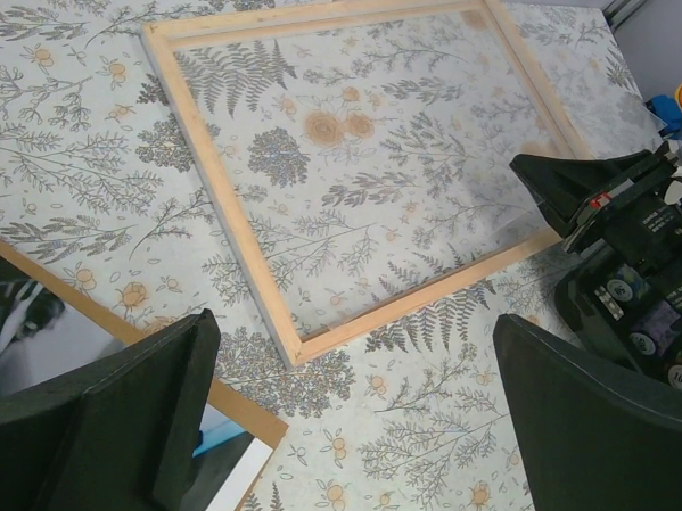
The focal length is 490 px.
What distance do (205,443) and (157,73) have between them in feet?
1.050

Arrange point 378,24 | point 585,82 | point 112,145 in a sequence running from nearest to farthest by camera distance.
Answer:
point 112,145, point 378,24, point 585,82

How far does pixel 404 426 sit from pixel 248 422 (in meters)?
0.134

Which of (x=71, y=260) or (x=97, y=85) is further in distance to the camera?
(x=97, y=85)

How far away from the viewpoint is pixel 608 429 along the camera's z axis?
0.258ft

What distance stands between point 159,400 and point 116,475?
0.79 inches

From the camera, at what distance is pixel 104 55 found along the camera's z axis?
1.461 feet

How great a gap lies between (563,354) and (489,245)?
42.3 cm

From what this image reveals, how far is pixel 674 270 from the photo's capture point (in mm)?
380

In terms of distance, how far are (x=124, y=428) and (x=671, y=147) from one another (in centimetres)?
51.2

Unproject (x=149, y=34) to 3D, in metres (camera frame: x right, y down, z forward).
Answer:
(-0.171, -0.198, 0.443)

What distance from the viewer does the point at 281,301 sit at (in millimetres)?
401

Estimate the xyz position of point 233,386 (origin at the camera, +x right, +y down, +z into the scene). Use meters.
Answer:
(-0.084, 0.103, 0.387)

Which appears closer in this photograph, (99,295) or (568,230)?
(99,295)

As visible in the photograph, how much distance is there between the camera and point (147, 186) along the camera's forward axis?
41.8 centimetres

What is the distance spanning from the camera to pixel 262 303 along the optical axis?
0.397 metres

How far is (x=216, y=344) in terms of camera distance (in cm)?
15.1

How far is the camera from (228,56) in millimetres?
485

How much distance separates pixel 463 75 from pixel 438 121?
0.276 feet

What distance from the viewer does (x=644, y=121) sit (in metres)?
0.668

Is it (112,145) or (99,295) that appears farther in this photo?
(112,145)

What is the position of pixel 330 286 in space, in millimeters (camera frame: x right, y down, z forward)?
(-9, 27, 440)

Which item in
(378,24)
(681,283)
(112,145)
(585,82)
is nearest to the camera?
(681,283)
